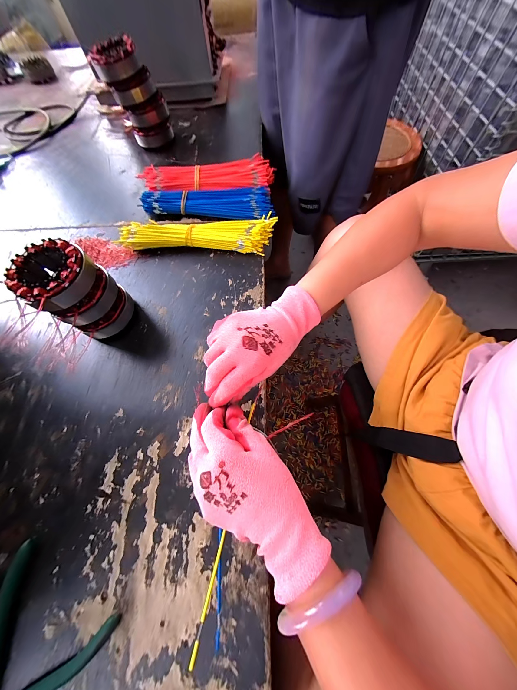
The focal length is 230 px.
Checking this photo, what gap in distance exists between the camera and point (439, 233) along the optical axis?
25.5 centimetres

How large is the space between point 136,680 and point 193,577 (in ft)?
0.28

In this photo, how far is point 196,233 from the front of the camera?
39.9 cm

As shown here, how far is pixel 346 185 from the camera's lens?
1.660 feet

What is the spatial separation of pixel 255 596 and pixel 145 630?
110mm

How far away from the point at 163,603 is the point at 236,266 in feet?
1.40

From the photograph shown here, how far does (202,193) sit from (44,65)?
85.5 centimetres

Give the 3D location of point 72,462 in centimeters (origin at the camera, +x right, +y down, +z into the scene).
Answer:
(-23.3, 14.6, 29.2)

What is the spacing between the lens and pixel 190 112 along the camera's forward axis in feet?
2.04

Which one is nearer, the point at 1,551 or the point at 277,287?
the point at 1,551

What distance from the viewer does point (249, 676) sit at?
0.21 meters

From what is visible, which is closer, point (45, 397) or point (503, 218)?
point (503, 218)

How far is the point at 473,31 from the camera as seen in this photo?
1.977 ft

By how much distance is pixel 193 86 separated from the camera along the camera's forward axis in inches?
23.11

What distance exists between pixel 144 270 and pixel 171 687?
495 millimetres

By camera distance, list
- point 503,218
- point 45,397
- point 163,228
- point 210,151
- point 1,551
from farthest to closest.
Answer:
point 210,151
point 163,228
point 45,397
point 1,551
point 503,218

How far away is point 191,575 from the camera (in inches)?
9.36

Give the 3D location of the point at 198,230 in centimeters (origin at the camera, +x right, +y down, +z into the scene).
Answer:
(-10.4, -19.8, 40.2)

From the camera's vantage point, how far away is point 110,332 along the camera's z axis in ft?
1.15

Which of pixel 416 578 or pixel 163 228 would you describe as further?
pixel 163 228

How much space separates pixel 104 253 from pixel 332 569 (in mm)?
534

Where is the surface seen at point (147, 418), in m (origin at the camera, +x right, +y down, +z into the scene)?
(-0.147, 0.096, 0.308)

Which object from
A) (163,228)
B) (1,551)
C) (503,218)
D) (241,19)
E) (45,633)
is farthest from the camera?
(241,19)
